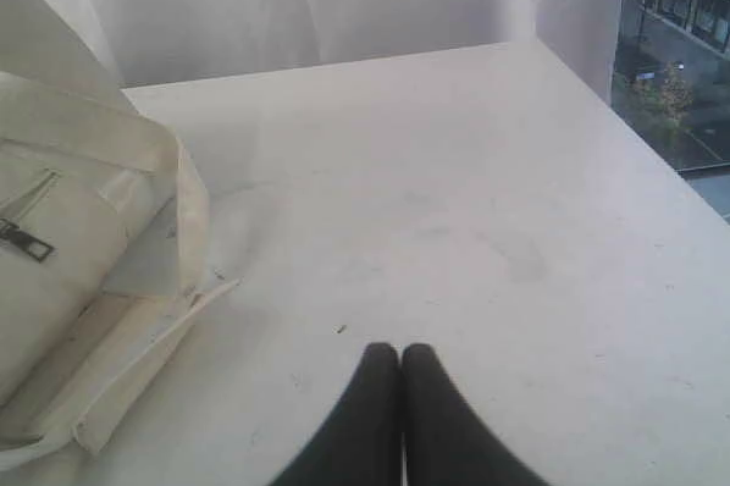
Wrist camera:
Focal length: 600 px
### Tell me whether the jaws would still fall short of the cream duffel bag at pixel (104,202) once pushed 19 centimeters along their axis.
Yes.

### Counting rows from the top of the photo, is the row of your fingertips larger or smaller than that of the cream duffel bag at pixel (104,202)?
Larger.

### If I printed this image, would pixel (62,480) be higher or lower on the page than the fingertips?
Lower.

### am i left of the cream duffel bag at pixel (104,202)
No.

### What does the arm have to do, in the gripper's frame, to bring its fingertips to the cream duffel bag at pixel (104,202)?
18.2 centimeters left, 4.5 centimeters down, 27.4 centimeters forward.

